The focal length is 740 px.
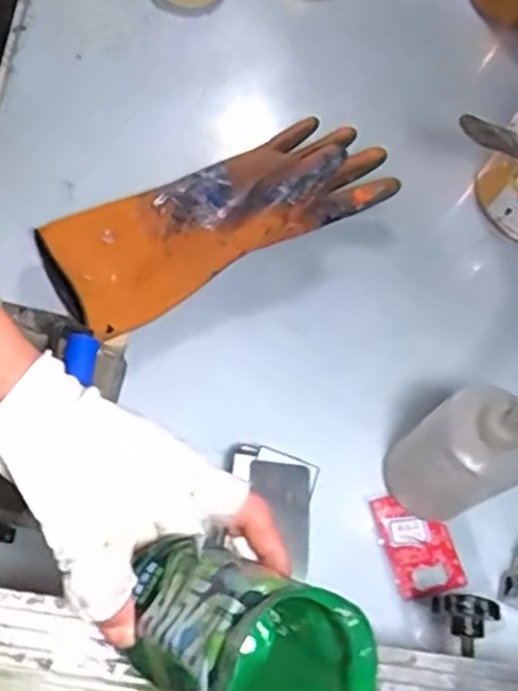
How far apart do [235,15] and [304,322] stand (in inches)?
18.11

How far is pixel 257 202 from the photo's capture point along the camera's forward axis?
2.251ft

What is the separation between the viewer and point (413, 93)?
3.164 feet

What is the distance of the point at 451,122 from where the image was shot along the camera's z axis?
3.139 feet

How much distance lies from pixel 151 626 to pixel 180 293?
0.38m

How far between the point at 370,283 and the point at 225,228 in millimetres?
160

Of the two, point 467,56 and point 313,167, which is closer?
point 313,167

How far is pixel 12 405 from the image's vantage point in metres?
0.35

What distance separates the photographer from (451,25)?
0.92m

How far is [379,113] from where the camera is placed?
3.132 ft

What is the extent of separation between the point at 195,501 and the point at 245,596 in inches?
2.73

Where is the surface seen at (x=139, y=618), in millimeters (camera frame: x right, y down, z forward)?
(-57, 126, 359)

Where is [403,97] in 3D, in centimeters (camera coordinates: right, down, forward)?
(18.8, -32.7, 97.3)

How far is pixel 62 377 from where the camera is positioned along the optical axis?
0.37 meters

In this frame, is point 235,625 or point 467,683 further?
point 467,683

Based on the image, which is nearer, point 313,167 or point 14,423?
point 14,423

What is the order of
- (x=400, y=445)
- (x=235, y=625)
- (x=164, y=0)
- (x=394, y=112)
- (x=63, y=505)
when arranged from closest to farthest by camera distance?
(x=235, y=625), (x=63, y=505), (x=400, y=445), (x=164, y=0), (x=394, y=112)

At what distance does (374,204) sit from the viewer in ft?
2.51

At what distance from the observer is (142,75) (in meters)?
0.79

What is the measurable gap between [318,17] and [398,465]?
0.57 meters

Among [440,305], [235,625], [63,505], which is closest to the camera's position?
[235,625]

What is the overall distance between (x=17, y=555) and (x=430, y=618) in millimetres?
333

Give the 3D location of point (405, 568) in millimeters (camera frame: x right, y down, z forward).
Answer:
(117, 180, 652)
